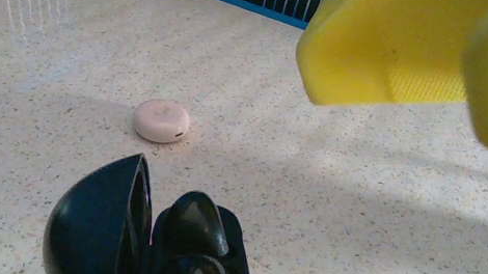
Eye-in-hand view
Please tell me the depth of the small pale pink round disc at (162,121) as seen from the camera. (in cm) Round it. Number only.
34
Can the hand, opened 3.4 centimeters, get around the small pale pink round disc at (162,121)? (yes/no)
No
